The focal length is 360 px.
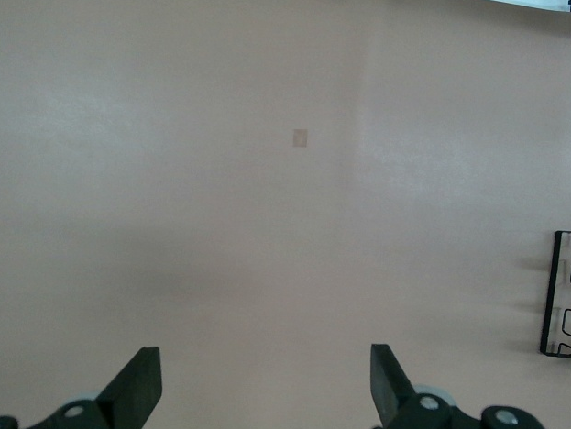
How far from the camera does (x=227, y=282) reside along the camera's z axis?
2.059 feet

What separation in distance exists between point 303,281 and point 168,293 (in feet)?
0.79

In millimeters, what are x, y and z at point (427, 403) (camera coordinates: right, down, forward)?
(42, 56, 103)

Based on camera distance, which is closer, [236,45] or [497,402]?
[236,45]

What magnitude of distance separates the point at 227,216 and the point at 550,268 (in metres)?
0.58

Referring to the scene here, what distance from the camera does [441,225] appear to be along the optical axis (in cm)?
61.9

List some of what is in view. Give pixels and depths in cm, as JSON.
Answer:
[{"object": "holder", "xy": [561, 296], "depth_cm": 62.3}]

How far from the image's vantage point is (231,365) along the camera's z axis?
2.091ft

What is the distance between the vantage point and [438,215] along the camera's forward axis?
0.62 m

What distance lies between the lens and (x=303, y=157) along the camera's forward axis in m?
0.61

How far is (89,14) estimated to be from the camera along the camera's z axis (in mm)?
599

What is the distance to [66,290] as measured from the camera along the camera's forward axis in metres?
0.63

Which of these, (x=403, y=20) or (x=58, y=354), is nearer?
(x=403, y=20)

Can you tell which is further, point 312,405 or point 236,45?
point 312,405

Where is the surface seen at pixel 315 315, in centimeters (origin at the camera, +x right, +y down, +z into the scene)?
(5.4, 18.0, 63.1)

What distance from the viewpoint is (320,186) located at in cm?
61.6

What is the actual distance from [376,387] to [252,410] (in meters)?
0.59

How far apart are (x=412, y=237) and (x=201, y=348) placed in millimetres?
426
